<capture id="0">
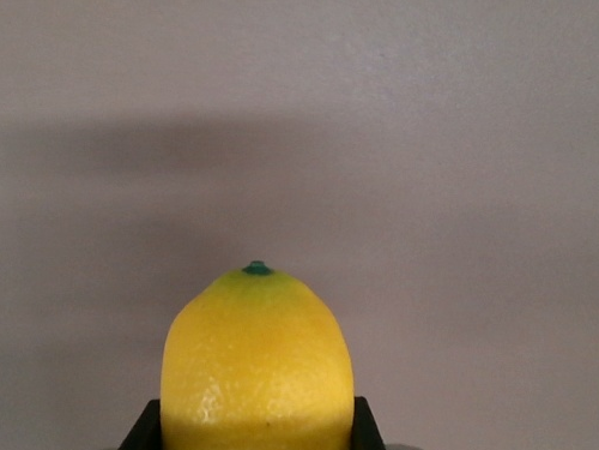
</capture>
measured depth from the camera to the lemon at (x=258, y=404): 12.2 cm
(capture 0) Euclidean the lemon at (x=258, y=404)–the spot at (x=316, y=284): 16.1 cm
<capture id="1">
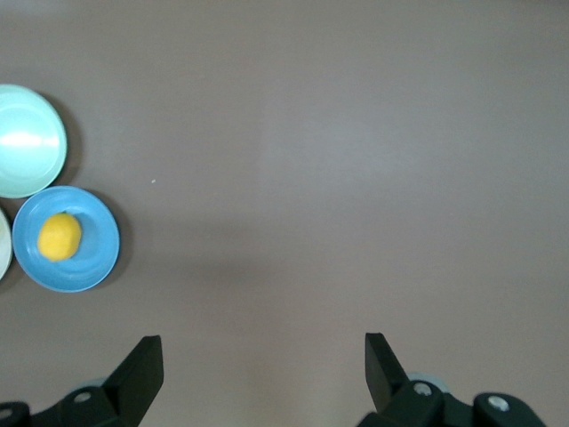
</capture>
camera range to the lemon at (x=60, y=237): 59.4 cm
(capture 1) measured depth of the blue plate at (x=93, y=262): 65.3 cm
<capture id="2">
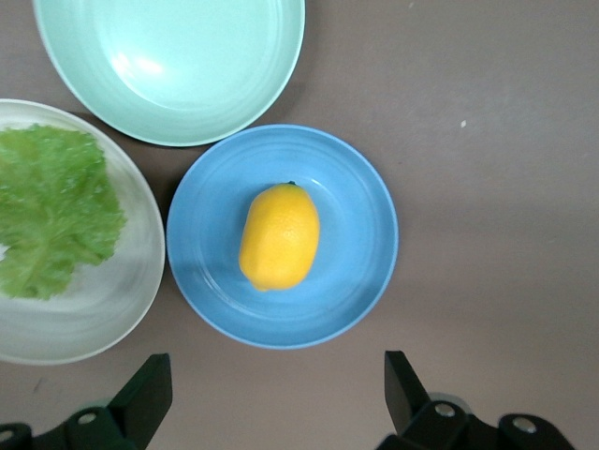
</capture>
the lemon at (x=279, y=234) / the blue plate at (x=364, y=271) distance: 10.2 cm
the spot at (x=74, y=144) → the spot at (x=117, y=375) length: 23.2 cm
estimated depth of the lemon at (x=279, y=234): 27.5 cm
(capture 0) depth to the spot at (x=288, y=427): 12.2 cm
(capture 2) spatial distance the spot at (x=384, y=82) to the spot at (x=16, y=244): 32.5 cm
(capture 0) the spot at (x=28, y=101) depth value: 25.0 cm
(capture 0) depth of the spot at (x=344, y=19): 24.5 cm
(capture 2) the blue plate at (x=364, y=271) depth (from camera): 33.5 cm
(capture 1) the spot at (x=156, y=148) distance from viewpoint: 63.6 cm
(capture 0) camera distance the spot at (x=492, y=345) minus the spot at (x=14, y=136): 4.2 cm
